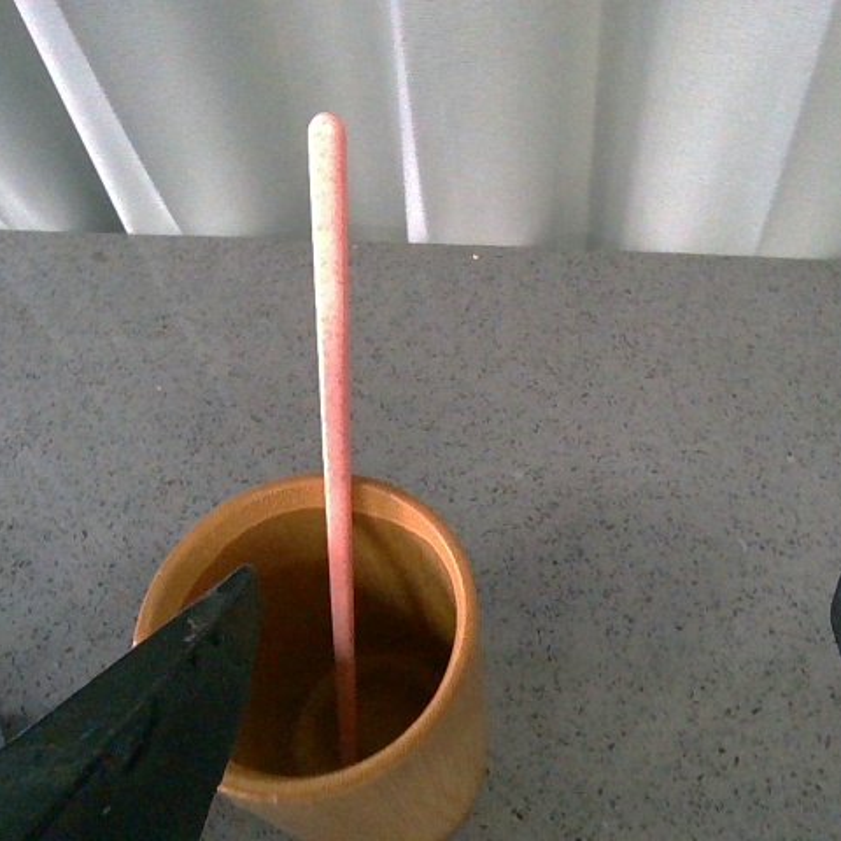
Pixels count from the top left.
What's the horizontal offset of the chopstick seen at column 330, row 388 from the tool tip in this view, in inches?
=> 1.7 in left.
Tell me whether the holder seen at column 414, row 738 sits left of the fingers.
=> Yes.
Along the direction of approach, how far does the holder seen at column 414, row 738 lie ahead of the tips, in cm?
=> Roughly 1.8 cm.
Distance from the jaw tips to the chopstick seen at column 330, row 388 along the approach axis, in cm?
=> Roughly 7.2 cm.
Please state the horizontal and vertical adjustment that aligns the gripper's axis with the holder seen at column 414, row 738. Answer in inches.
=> 0.8 in left, then 2.3 in down.
